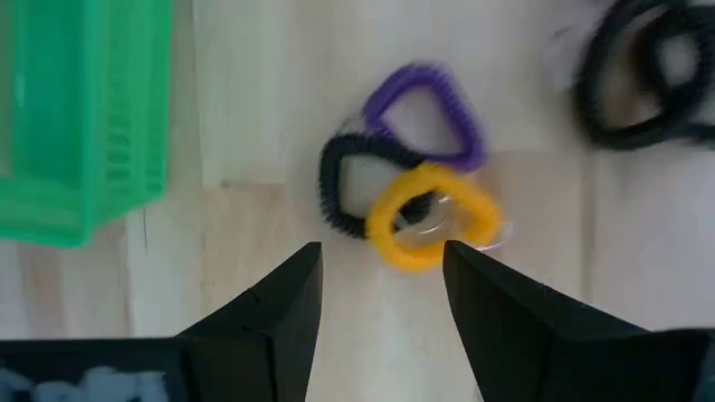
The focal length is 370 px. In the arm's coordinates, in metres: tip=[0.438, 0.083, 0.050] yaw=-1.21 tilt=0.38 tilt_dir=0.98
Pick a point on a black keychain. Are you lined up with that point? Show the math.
Black keychain: at (334, 183)
Spot straight below the gripper: (407, 233)
Gap right in the picture ≈ -0.032 m
Gap up in the picture ≈ 0.023 m
Picture right, in the arm's axes = (cos(yaw), sin(yaw)) = (cos(-1.21), sin(-1.21)) = (0.353, -0.936)
Picture up, in the arm's axes = (-sin(yaw), cos(yaw)) = (0.936, 0.353)
Move = gap right × picture right + gap up × picture up = -0.032 × (0.353, -0.936) + 0.023 × (0.936, 0.353) = (0.010, 0.038) m
Goal = tip + move = (0.438, 0.083) + (0.010, 0.038) = (0.448, 0.121) m
Length of the move = √(0.010² + 0.038²) = 0.039 m
Lined up (within 0.02 m)? 0.039 ≥ 0.02, so no
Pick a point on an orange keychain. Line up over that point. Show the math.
Orange keychain: at (430, 218)
Spot straight below the gripper: (407, 233)
Gap right in the picture ≈ 0.009 m
Gap up in the picture ≈ 0.007 m
Picture right, in the arm's axes = (cos(yaw), sin(yaw)) = (cos(-1.21), sin(-1.21)) = (0.353, -0.936)
Picture up, in the arm's axes = (-sin(yaw), cos(yaw)) = (0.936, 0.353)
Move = gap right × picture right + gap up × picture up = 0.009 × (0.353, -0.936) + 0.007 × (0.936, 0.353) = (0.010, -0.006) m
Goal = tip + move = (0.438, 0.083) + (0.010, -0.006) = (0.448, 0.077) m
Length of the move = √(0.010² + (-0.006)²) = 0.012 m
Lined up before the move (within 0.02 m)? 0.012 < 0.02, so yes
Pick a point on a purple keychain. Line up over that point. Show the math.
Purple keychain: at (425, 112)
Spot straight below the gripper: (407, 233)
Gap right in the picture ≈ 0.007 m
Gap up in the picture ≈ 0.054 m
Picture right, in the arm's axes = (cos(yaw), sin(yaw)) = (cos(-1.21), sin(-1.21)) = (0.353, -0.936)
Picture up, in the arm's axes = (-sin(yaw), cos(yaw)) = (0.936, 0.353)
Move = gap right × picture right + gap up × picture up = 0.007 × (0.353, -0.936) + 0.054 × (0.936, 0.353) = (0.053, 0.013) m
Goal = tip + move = (0.438, 0.083) + (0.053, 0.013) = (0.491, 0.096) m
Length of the move = √(0.053² + 0.013²) = 0.055 m
Lined up before the move (within 0.02 m)? 0.055 ≥ 0.02, so no
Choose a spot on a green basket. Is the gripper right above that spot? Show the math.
Green basket: at (85, 112)
Spot straight below the gripper: (407, 233)
Gap right in the picture ≈ -0.108 m
Gap up in the picture ≈ 0.048 m
Picture right, in the arm's axes = (cos(yaw), sin(yaw)) = (cos(-1.21), sin(-1.21)) = (0.353, -0.936)
Picture up, in the arm's axes = (-sin(yaw), cos(yaw)) = (0.936, 0.353)
Move = gap right × picture right + gap up × picture up = -0.108 × (0.353, -0.936) + 0.048 × (0.936, 0.353) = (0.007, 0.118) m
Goal = tip + move = (0.438, 0.083) + (0.007, 0.118) = (0.445, 0.201) m
Length of the move = √(0.007² + 0.118²) = 0.118 m
Lined up (within 0.02 m)? 0.118 ≥ 0.02, so no
